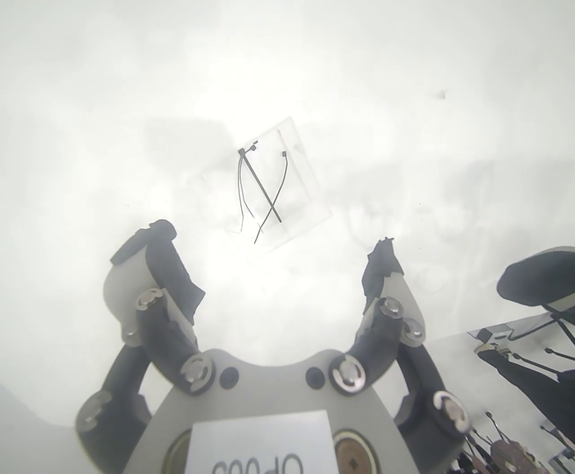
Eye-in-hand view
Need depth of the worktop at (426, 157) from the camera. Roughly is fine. It's roughly 233 mm from the lens.
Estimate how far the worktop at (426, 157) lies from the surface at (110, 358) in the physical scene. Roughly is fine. Around 471 mm.
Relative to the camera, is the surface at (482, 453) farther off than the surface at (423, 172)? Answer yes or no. yes
